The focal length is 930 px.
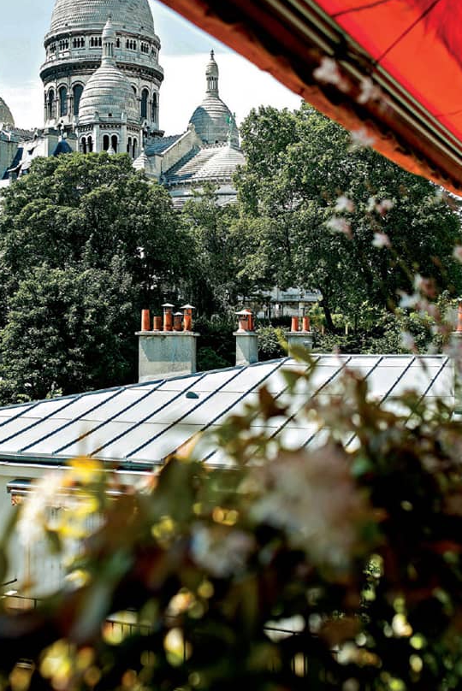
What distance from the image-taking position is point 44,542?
1173mm

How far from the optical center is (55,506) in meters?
1.39

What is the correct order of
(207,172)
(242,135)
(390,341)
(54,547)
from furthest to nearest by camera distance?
1. (207,172)
2. (242,135)
3. (390,341)
4. (54,547)

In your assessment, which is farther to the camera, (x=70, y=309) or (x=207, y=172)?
(x=207, y=172)

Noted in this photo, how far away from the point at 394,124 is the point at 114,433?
7633 millimetres

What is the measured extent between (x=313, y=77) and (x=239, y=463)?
1313 millimetres

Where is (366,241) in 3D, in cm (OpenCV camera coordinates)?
(449, -345, 3098)

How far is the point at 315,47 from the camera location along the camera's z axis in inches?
87.6

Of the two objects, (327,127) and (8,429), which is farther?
(327,127)

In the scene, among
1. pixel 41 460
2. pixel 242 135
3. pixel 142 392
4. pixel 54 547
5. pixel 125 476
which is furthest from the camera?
pixel 242 135

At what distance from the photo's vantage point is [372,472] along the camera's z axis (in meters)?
1.22

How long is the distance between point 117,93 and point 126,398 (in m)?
66.4

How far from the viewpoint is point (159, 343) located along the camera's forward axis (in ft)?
52.8

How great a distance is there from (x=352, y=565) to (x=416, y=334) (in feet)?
63.5

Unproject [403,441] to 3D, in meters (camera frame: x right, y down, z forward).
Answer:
(0.25, 0.14, 1.35)

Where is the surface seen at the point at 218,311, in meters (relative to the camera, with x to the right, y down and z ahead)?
(-0.56, -1.53, 41.95)

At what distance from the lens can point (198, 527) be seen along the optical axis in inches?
40.5

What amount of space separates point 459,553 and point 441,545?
0.08 meters

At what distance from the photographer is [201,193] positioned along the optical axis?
4654 cm

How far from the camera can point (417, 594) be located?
1185mm

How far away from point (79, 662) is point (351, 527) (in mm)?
314

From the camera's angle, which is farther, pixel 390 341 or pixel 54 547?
pixel 390 341

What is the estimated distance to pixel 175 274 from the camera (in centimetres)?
3928
